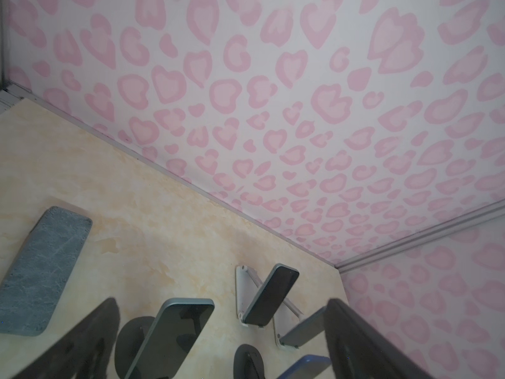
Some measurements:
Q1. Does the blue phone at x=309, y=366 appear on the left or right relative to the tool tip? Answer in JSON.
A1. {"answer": "right"}

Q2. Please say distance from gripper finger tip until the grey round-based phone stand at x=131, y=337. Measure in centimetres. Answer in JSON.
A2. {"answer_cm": 33.1}

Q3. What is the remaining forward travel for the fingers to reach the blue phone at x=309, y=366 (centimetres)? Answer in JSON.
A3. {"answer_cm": 11.7}

